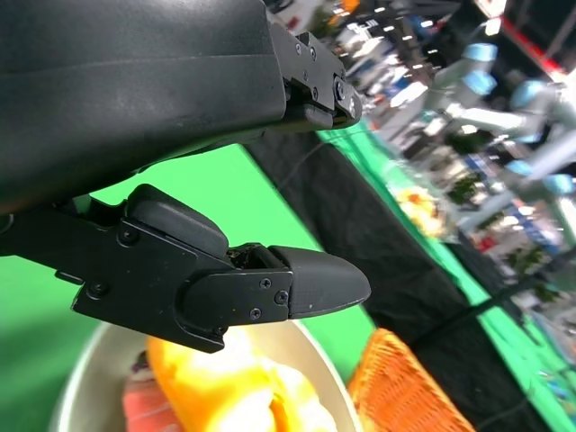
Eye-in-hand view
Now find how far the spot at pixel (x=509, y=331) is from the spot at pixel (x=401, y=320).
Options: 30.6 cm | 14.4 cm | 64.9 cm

30.6 cm

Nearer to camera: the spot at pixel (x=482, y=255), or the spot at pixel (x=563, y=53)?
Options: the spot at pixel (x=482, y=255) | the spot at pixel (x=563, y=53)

the spot at pixel (x=482, y=255)

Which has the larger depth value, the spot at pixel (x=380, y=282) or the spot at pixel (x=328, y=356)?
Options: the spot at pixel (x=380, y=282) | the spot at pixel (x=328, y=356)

the spot at pixel (x=380, y=282)

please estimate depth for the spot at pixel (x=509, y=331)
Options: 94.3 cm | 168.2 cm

94.3 cm

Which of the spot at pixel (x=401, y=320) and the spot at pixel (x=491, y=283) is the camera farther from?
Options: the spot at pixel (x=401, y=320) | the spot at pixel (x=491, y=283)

the spot at pixel (x=491, y=283)

